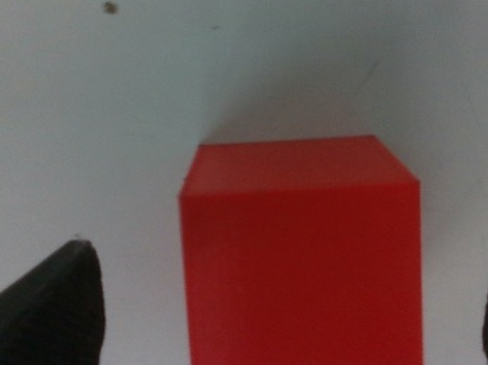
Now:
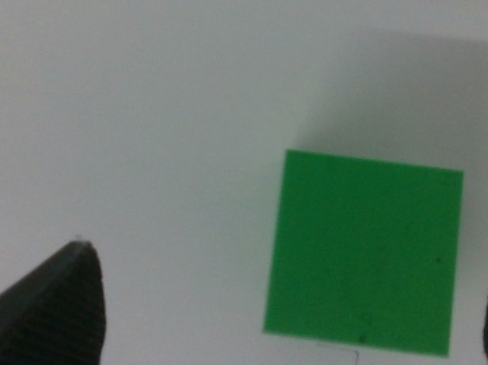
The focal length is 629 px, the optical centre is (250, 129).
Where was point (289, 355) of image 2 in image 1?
out of view
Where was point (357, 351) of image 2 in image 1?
out of view
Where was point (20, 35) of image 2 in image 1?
out of view
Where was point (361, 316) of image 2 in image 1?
out of view
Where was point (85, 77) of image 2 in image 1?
out of view
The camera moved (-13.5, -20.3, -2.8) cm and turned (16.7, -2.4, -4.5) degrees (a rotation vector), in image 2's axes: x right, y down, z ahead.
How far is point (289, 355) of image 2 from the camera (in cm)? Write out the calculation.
In image 1: out of view, so can't triangulate
Estimated depth ≈ 21.5 cm
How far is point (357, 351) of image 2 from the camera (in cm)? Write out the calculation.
In image 1: out of view, so can't triangulate
Estimated depth ≈ 21.6 cm
